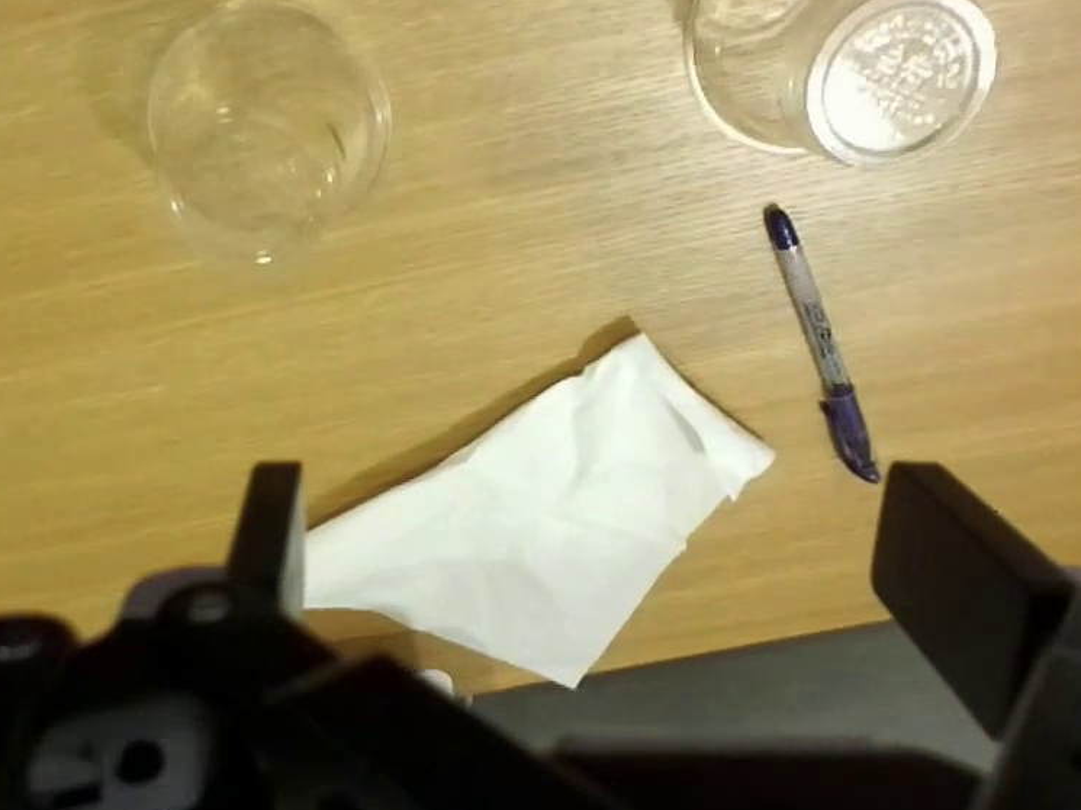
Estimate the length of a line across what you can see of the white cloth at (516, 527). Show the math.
Actual size ≈ 17.4 cm
Edges: (423, 631), (666, 362)
Size in pixels = √((666 − 423)² + (631 − 362)²) = 363 px
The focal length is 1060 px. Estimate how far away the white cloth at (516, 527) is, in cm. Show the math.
Distance from the camera = focal length × actual size ÷ size in pixels = 1060 × 17.4 ÷ 363 = 50.8 cm
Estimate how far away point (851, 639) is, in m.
0.601
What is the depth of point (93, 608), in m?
0.528
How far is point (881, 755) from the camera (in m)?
0.096
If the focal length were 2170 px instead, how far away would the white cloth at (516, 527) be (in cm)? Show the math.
Distance from the camera = focal length × actual size ÷ size in pixels = 2170 × 17.4 ÷ 363 = 104.0 cm
